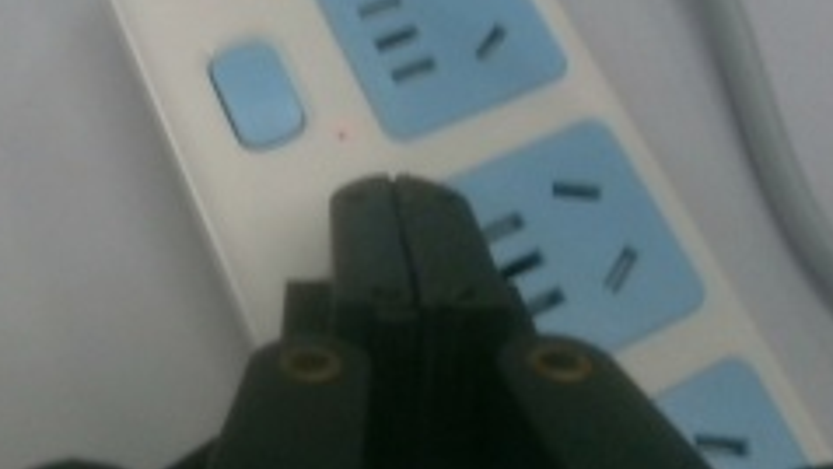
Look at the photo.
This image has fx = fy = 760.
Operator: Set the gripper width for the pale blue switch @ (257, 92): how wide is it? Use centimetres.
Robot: 1.2 centimetres
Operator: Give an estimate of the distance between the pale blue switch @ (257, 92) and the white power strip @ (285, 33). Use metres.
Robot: 0.012 metres
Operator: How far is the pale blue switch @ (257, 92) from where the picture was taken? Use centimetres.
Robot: 12.1 centimetres
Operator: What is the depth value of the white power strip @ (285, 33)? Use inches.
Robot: 4.9 inches
